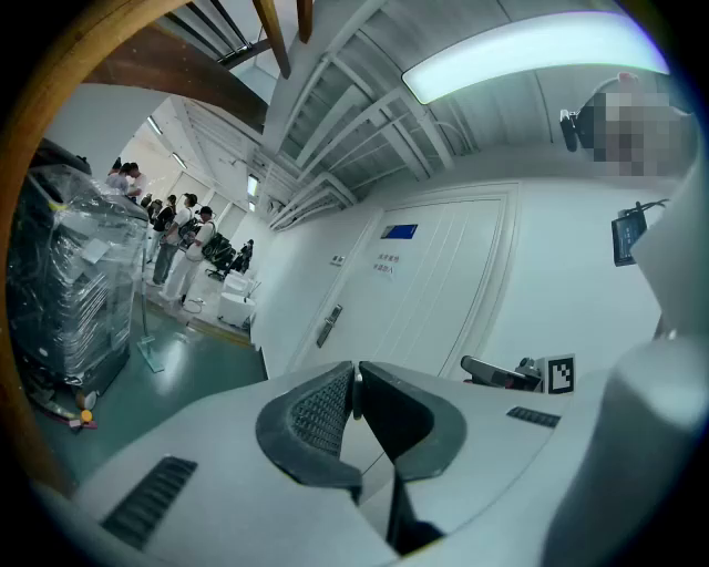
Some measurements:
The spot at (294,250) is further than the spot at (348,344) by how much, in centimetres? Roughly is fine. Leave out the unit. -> 203
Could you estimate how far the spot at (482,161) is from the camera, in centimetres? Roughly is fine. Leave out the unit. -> 82
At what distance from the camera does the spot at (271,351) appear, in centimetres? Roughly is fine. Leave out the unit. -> 172
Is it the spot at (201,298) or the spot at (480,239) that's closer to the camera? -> spot at (480,239)
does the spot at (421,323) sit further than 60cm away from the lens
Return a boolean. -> true
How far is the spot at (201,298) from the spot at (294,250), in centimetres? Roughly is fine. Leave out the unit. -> 228
